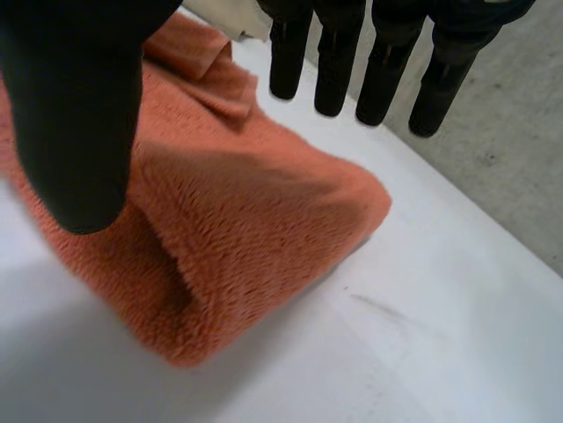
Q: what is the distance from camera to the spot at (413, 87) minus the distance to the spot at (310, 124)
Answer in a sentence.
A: The difference in camera distance, the spot at (413, 87) minus the spot at (310, 124), is 23.8 cm.
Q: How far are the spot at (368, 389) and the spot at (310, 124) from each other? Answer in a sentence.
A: Going straight from the spot at (368, 389) to the spot at (310, 124) covers 31.3 cm.
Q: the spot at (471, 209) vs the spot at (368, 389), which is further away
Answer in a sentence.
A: Of the spot at (471, 209) and the spot at (368, 389), the one farther from the camera is the spot at (471, 209).
